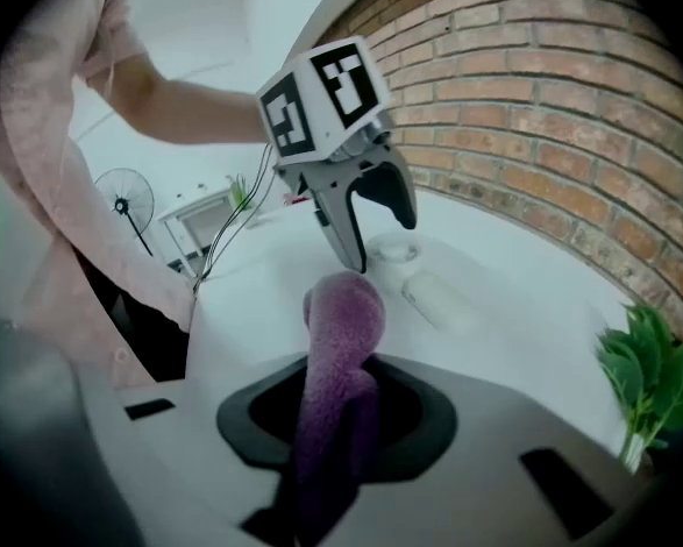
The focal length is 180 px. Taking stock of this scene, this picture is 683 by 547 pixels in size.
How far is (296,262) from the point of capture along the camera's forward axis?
26.6 cm

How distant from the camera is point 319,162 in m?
0.12

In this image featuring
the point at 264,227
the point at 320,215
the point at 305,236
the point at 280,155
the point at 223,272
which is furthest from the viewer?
the point at 264,227

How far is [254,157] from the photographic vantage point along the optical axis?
1.62 meters

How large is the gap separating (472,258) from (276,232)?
0.37m

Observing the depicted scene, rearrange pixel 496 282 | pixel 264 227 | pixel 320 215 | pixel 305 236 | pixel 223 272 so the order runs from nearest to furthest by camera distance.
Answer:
pixel 320 215, pixel 496 282, pixel 223 272, pixel 305 236, pixel 264 227

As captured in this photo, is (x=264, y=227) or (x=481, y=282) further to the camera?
(x=264, y=227)

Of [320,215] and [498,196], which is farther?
[498,196]

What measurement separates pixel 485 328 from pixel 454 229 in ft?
0.69

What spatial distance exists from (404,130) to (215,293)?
62.8 cm

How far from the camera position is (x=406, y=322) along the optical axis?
16.5 centimetres

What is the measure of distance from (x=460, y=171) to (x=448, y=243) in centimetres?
24.9

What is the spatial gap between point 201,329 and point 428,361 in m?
0.26

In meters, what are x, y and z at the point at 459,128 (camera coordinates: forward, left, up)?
(0.286, -0.276, 0.334)

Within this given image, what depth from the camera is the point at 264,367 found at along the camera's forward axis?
0.480ft

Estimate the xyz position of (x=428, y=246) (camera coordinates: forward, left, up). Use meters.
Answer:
(0.258, -0.138, 0.042)

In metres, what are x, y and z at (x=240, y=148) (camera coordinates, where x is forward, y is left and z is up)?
(1.490, 1.110, 1.355)

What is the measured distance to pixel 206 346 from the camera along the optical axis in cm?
16.5

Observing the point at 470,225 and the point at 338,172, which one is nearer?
the point at 338,172

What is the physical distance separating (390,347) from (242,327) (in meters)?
0.16

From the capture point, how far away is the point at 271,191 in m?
2.03

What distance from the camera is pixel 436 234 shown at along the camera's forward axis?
28.2cm

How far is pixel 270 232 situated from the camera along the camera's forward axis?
36.7 cm
